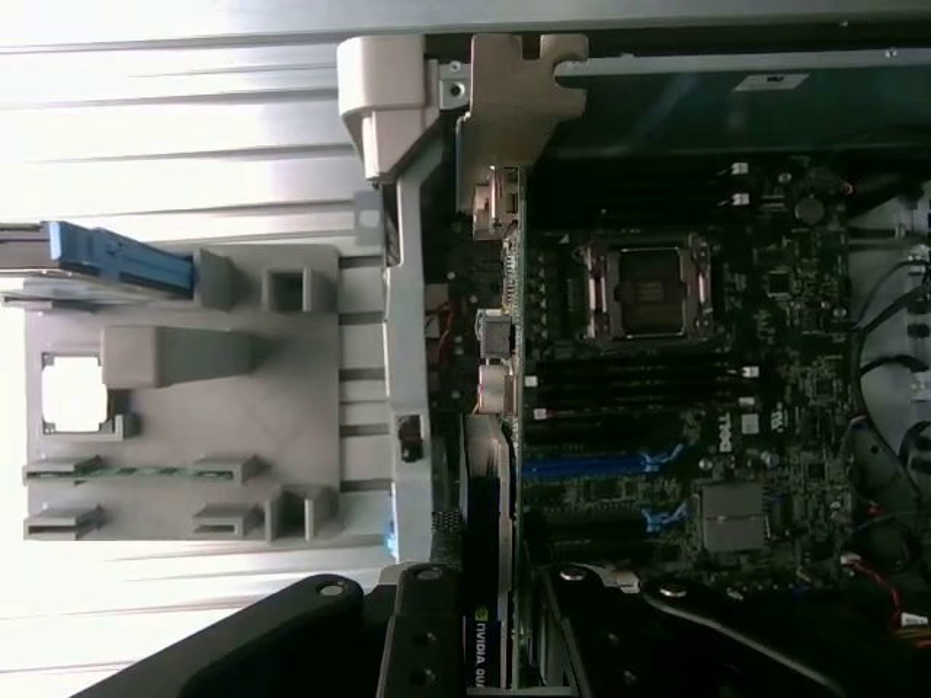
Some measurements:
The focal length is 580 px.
### Which way in the image, up or down, should the robot move the CPU socket to put it at the motherboard at (x=684, y=410)?
down

### Is the width of the CPU socket shorter than 0.1 m?
yes

### which way would the motherboard at (x=684, y=410) have to go, left or right, to be in the middle of the frame horizontally?
left

### Horizontally speaking, does the CPU socket need to move left or right to be in the middle of the image?
left

